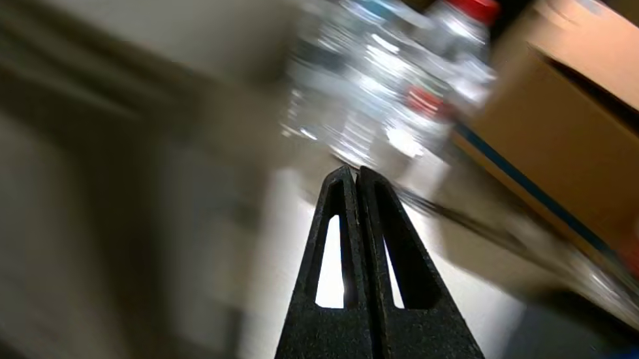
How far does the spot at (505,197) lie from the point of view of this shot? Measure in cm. roughly 59.7 centimeters
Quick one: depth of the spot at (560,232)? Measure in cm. roughly 56.7 centimeters
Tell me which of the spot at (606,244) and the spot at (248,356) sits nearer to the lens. the spot at (248,356)
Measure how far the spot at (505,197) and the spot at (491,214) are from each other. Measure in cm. roughly 4.4 centimeters
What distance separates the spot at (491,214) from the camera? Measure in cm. roughly 57.3 centimeters
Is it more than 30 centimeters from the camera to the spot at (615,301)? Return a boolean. true
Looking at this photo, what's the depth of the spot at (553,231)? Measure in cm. roughly 57.8 centimeters
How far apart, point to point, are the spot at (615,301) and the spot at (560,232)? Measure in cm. roughly 10.4 centimeters
